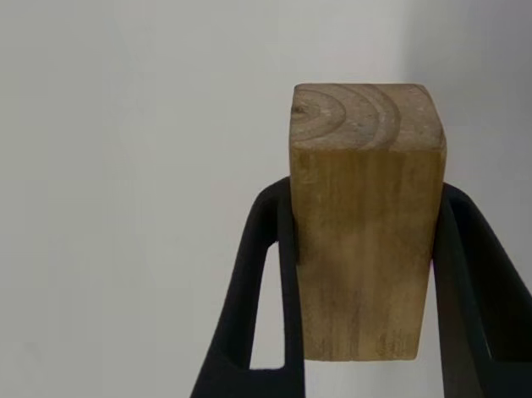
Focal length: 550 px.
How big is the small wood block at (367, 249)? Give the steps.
Physical size ~ 6.3 cm
Edge pixels: (367, 84), (367, 360)
Size in the image = 360 - 84 = 276 px
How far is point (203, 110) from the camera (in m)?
0.25
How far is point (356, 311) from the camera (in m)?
0.12
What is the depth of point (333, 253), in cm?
11.4
